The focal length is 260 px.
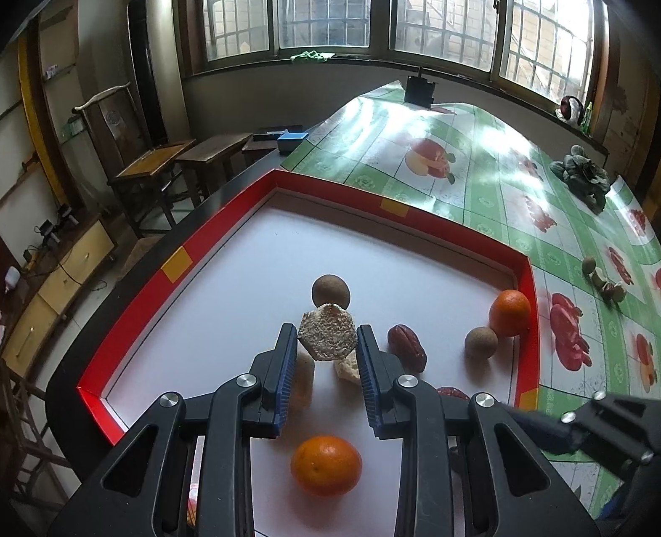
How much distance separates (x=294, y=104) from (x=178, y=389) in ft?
5.05

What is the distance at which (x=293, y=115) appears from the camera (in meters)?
1.33

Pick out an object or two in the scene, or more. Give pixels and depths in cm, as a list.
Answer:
- table [488, 174]: 33.7 cm
- pale hexagonal chunk [326, 338]: 11.2 cm
- red-rimmed tray [131, 308]: 13.7 cm
- brown round fruit [330, 292]: 15.4 cm

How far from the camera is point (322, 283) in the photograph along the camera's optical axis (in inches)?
6.12

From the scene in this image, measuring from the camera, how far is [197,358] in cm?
14.6

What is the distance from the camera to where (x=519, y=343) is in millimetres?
153

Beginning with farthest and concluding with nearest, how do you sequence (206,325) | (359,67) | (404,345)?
(359,67)
(206,325)
(404,345)

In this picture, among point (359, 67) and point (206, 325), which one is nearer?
point (206, 325)

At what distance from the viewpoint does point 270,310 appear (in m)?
0.17

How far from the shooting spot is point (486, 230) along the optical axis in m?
0.25

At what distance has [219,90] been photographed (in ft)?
4.25

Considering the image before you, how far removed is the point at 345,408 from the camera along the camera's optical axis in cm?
13.1

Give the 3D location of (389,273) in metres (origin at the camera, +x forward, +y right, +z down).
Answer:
(0.197, 0.046, 0.004)

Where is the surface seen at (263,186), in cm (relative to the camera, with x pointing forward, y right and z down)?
(23.7, -6.5, -8.0)

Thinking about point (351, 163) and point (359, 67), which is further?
point (359, 67)

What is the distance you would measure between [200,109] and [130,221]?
36.14 inches

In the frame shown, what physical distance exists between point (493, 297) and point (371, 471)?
162mm

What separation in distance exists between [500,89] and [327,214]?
1.33m
